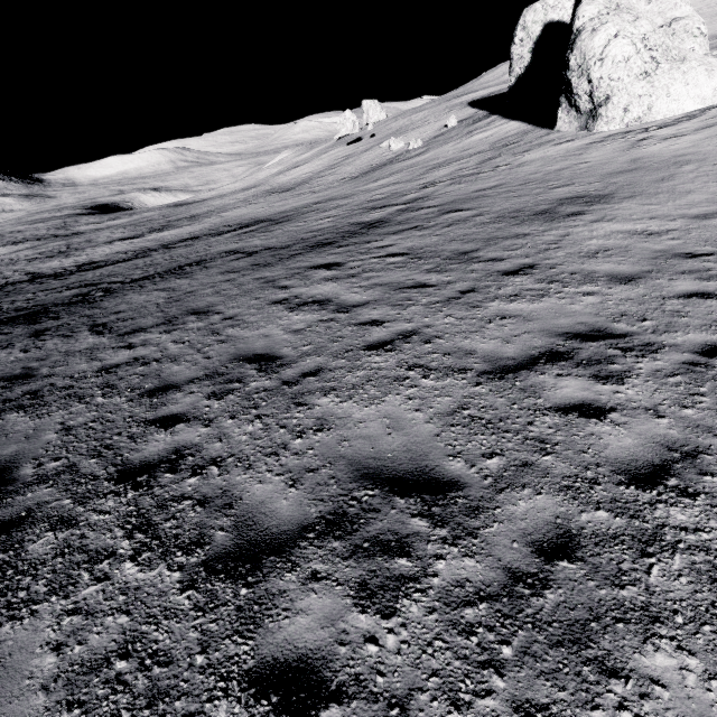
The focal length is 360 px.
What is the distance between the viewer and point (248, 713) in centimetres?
242

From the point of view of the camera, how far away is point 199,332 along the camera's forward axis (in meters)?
8.59

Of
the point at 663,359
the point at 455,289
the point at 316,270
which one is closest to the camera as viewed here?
the point at 663,359

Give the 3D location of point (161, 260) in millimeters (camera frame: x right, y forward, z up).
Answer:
(-11483, 20938, 5725)

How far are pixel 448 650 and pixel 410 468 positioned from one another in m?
1.70

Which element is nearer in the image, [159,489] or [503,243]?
[159,489]

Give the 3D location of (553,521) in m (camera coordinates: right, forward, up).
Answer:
(1.78, 3.27, -1.49)

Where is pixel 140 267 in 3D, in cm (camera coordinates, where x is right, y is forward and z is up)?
(-1229, 2022, 515)

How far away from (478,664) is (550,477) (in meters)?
1.88

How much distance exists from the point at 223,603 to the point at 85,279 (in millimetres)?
23537

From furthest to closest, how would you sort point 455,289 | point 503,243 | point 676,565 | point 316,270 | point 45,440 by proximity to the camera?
point 316,270
point 503,243
point 455,289
point 45,440
point 676,565

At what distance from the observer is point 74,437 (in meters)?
5.52

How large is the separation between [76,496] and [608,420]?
6464 mm

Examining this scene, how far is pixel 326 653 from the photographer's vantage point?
8.67 feet

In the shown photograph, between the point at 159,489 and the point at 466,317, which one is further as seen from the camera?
the point at 466,317

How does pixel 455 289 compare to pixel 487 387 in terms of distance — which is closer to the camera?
pixel 487 387

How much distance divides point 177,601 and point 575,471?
13.0ft

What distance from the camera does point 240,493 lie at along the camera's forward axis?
406 centimetres

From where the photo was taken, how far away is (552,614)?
8.72 ft

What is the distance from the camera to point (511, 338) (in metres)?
6.07

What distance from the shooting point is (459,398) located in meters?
4.95

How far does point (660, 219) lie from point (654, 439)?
8.60 metres

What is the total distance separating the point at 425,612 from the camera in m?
2.79
